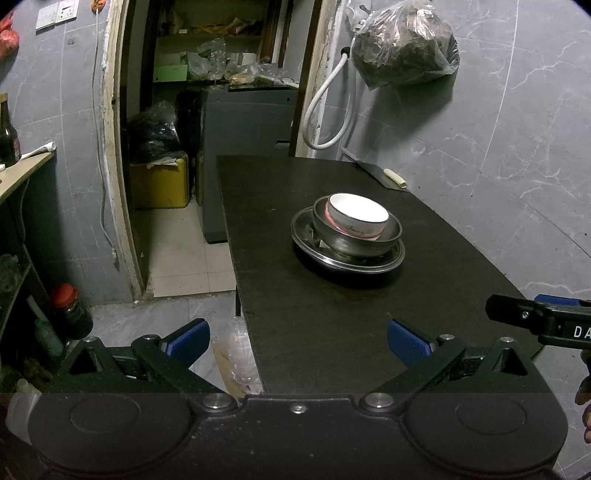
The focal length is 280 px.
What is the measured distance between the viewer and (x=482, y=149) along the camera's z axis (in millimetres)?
461

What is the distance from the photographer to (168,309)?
44.97 inches

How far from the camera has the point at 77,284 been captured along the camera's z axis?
0.950 meters

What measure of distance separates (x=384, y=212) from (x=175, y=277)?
3.972ft

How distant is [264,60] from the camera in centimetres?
166.1

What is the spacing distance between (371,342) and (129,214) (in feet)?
3.423

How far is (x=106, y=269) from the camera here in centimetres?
98.2

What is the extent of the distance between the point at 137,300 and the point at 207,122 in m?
0.900

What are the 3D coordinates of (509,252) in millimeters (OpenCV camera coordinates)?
(418, -1, 431)

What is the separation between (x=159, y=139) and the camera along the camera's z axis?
1.500 metres

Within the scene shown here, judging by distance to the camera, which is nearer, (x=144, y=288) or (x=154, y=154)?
(x=144, y=288)

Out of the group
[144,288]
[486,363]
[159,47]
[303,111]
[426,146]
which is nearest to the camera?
[486,363]

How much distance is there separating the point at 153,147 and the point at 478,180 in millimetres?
1719

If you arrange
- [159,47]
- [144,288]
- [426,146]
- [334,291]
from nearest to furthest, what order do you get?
1. [334,291]
2. [426,146]
3. [144,288]
4. [159,47]

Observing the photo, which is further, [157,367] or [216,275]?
[216,275]

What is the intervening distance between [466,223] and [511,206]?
0.411 ft

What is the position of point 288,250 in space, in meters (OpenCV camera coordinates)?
(-0.014, -0.002, 0.386)

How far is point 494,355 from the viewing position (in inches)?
2.79

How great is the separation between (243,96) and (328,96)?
461 millimetres

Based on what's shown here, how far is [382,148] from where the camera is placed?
783 millimetres

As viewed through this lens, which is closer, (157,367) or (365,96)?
(157,367)

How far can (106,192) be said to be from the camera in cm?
81.1

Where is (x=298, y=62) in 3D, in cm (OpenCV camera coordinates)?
(-0.1, -105.9, 127.4)
